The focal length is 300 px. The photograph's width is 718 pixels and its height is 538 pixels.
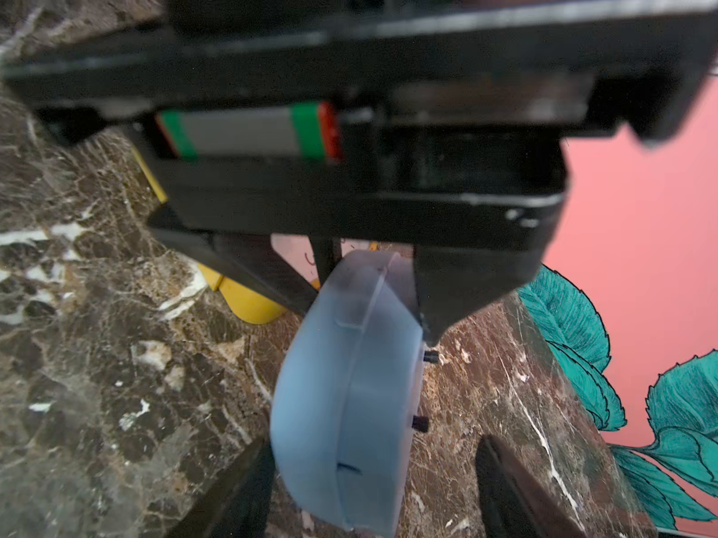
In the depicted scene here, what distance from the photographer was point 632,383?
0.394 meters

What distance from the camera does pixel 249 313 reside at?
17.7cm

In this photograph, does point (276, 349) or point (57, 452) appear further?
point (276, 349)

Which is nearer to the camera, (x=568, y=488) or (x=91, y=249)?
(x=91, y=249)

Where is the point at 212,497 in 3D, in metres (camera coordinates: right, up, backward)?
(-0.033, -0.048, -0.068)

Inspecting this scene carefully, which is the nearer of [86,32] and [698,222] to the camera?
[86,32]

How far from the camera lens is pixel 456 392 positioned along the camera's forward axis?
27.2cm

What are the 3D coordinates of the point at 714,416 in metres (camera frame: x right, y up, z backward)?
(0.450, -0.174, -0.354)

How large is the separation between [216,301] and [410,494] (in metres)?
0.179

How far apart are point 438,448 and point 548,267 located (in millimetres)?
287

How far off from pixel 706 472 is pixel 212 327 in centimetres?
64.1

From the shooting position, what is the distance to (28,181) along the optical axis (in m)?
0.148

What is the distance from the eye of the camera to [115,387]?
0.460ft

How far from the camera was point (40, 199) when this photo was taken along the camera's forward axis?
0.149 m

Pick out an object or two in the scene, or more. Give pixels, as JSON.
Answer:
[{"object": "alarm", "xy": [249, 303]}]

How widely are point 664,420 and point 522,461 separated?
26.8cm

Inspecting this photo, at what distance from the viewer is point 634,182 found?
0.319 meters

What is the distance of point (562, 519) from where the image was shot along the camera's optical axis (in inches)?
2.35
